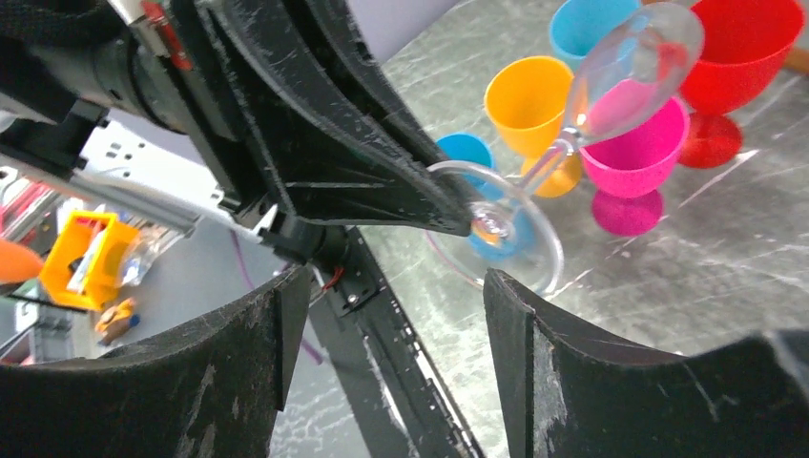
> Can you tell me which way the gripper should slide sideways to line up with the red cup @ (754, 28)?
Right
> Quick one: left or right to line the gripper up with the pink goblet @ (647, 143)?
Right
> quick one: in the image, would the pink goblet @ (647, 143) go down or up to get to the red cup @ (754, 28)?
Up
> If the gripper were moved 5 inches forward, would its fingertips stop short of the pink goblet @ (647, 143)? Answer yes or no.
Yes
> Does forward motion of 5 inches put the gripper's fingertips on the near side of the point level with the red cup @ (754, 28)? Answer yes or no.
Yes
